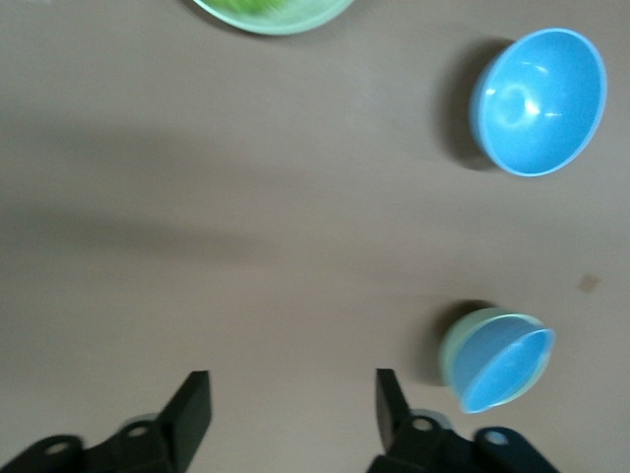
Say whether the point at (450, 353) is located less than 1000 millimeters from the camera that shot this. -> Yes
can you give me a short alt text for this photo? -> dishes on a plain surface below a black gripper
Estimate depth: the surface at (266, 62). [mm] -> 352 millimeters
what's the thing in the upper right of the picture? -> a blue bowl
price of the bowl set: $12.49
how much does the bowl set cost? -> $12.49
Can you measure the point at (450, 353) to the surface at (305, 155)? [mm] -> 289 millimeters
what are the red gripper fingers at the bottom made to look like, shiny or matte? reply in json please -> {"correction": "the gripper fingers are black, not red", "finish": "mostly matte"}
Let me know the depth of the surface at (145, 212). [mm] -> 376 millimeters
